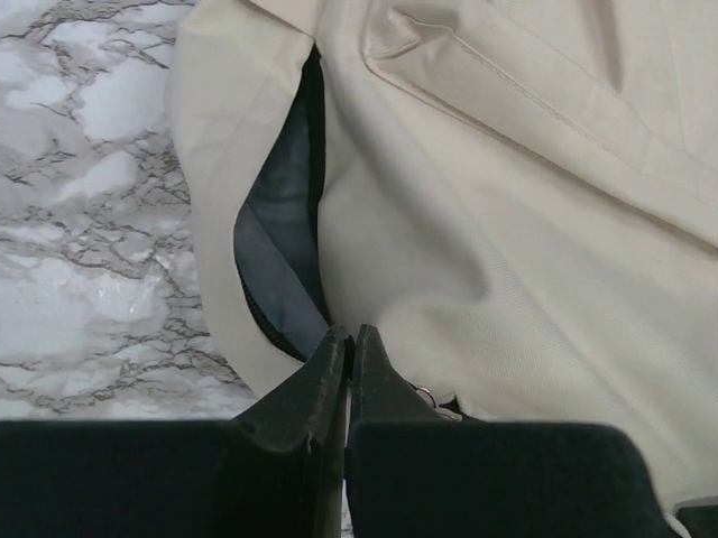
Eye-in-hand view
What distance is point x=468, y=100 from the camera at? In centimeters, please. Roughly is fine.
23 centimeters

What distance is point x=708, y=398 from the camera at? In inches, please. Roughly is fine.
8 inches

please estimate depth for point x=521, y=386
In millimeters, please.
189 millimeters

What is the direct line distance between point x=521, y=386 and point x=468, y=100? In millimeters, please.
134 millimeters

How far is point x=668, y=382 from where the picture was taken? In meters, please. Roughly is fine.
0.21 meters

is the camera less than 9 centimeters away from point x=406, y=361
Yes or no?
no

